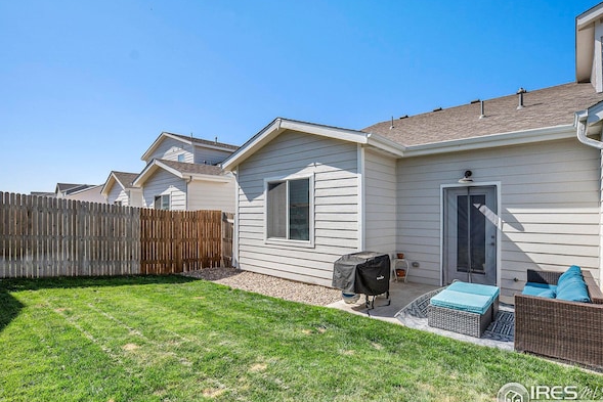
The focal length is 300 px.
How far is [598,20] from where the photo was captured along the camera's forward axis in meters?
5.69

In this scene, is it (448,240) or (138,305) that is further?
(448,240)

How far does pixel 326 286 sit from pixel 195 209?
23.2 ft

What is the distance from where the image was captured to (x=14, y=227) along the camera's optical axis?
6.45 metres

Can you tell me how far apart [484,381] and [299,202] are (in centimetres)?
501

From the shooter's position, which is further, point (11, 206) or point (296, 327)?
point (11, 206)

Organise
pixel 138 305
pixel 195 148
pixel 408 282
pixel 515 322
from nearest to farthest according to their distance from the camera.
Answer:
pixel 515 322
pixel 138 305
pixel 408 282
pixel 195 148

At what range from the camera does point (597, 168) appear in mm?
4941

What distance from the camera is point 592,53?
6443 mm

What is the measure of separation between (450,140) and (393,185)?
1.53 m

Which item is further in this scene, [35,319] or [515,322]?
[35,319]

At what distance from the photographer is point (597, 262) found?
491 centimetres

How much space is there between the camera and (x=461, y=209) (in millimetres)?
6290

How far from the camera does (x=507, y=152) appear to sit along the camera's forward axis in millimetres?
5720

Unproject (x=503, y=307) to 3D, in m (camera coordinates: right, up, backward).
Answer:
(3.44, -1.82, -5.14)

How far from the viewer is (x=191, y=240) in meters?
8.67

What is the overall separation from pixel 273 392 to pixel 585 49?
28.9 feet

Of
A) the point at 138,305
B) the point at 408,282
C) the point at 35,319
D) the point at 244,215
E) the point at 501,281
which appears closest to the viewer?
the point at 35,319

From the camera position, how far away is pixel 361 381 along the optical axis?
2.64 m

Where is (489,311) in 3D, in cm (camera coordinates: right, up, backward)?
(260, -153, -415)

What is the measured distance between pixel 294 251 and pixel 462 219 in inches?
147

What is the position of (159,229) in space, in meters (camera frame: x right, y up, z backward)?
(-3.99, -0.80, -8.18)

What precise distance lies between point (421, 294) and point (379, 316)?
1749mm
